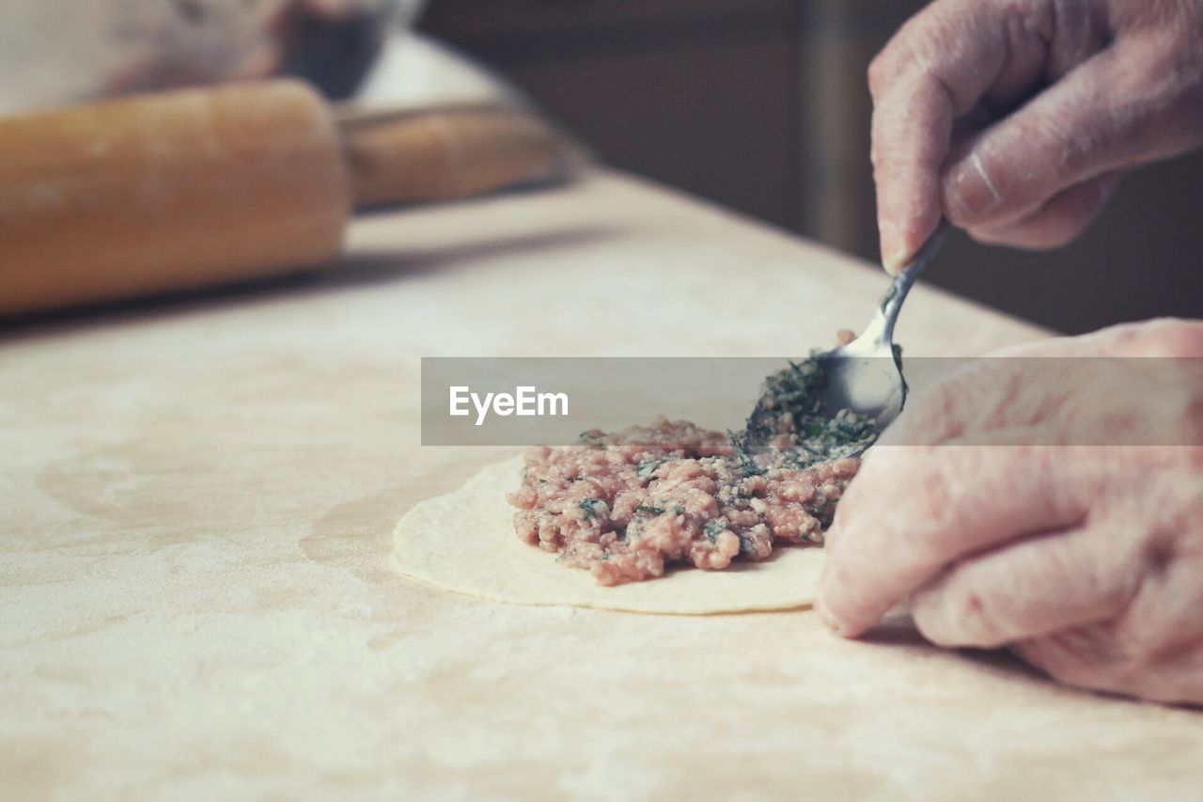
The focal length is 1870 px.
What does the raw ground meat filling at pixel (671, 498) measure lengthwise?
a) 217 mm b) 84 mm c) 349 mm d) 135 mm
b)
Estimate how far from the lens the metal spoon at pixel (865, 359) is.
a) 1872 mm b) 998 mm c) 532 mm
c)
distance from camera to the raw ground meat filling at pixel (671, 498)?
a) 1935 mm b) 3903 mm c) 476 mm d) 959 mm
c)
